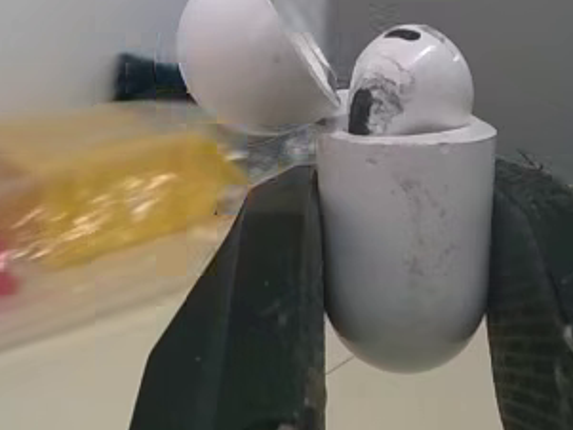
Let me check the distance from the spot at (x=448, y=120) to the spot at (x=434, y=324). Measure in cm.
2.2

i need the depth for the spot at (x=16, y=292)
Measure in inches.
17.0

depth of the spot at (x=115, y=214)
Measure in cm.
46.3

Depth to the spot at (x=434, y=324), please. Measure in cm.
8.2

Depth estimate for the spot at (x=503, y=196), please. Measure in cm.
8.1

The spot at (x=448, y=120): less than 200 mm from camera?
Yes

